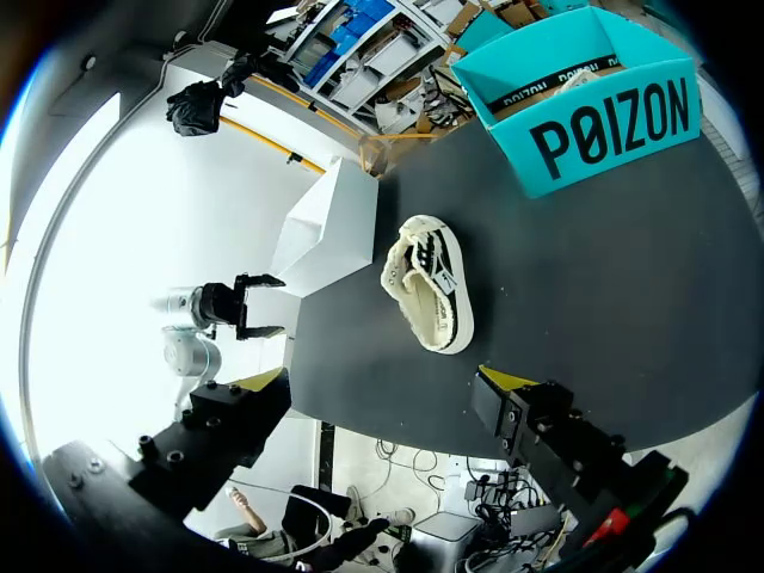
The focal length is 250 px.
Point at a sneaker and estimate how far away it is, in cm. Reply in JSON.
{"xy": [425, 265], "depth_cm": 34.7}
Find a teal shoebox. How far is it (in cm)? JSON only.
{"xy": [564, 137], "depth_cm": 21.3}
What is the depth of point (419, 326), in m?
0.37
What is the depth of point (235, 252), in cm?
151.1
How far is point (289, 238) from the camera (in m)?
0.85
